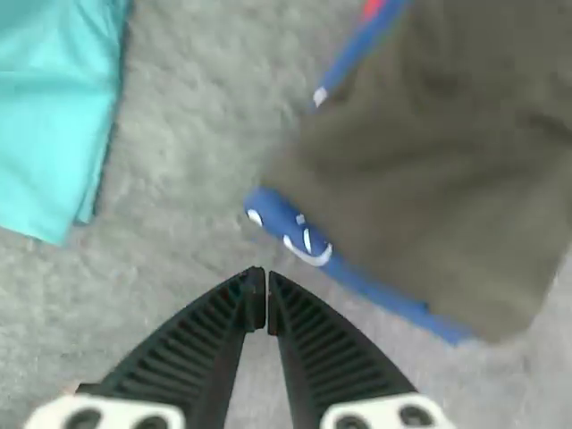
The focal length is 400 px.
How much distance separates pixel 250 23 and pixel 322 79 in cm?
5.2

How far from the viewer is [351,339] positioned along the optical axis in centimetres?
10.0

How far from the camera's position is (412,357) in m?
0.296

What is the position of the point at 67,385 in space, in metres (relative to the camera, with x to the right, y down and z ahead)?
(-0.152, 0.114, 0.269)

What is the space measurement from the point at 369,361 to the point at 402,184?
119mm

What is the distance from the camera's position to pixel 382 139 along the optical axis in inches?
7.76

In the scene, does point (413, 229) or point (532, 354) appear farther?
point (532, 354)

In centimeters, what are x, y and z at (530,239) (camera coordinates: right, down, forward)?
(11.0, 1.1, 18.9)

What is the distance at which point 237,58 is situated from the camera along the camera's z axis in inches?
9.31

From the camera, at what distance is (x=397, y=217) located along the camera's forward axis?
0.193 meters

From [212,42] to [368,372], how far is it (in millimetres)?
207

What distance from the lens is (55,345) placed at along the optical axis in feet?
0.861

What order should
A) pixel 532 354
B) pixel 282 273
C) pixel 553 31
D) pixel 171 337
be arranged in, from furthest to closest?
1. pixel 532 354
2. pixel 282 273
3. pixel 553 31
4. pixel 171 337

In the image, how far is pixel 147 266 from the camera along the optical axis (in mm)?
258

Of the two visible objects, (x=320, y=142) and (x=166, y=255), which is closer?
(x=320, y=142)

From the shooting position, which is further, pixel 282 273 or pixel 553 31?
pixel 282 273

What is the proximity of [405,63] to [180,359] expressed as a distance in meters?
0.164

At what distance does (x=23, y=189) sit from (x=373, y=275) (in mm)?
208

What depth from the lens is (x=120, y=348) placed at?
0.879 ft

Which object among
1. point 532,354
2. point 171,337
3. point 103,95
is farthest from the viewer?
point 532,354

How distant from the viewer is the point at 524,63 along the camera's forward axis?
0.193m

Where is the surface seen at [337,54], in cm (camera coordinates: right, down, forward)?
(2.6, -9.6, 24.2)
